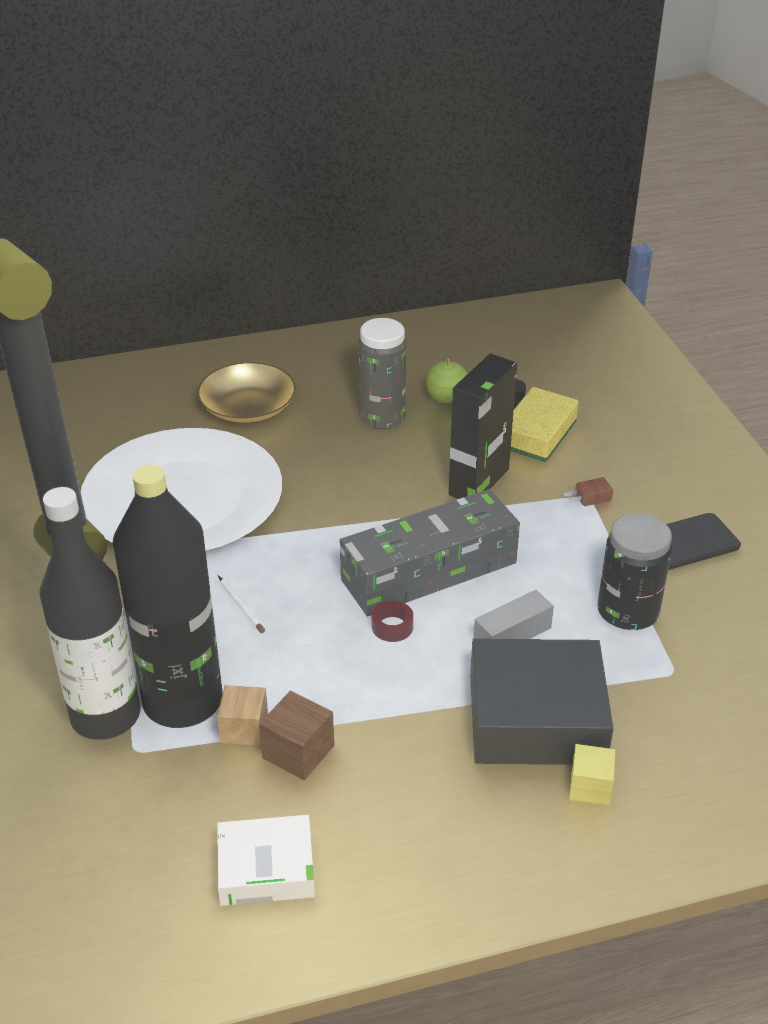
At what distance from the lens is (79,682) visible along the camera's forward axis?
1.303 metres

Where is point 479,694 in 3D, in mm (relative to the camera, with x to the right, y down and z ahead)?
(99, 189, 1329)

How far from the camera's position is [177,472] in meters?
1.701

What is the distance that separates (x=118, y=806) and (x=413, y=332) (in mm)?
940

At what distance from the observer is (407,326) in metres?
1.985

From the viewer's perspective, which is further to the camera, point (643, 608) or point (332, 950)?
point (643, 608)

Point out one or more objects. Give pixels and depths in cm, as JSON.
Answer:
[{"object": "box", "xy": [537, 700], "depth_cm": 132.2}]

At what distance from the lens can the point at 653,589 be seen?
56.61 inches

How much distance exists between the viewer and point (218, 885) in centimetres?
119.0

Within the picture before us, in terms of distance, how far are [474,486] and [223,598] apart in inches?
13.85

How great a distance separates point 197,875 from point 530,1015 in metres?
1.041

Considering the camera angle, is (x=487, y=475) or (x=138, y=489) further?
(x=487, y=475)

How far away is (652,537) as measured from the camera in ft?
4.653

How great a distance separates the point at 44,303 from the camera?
114.2 cm

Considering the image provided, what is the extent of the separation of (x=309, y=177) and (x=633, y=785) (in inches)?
38.85

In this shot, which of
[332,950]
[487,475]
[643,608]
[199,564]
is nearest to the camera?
[332,950]

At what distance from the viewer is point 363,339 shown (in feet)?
5.574

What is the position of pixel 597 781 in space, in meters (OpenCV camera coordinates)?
(0.212, 0.267, 1.274)
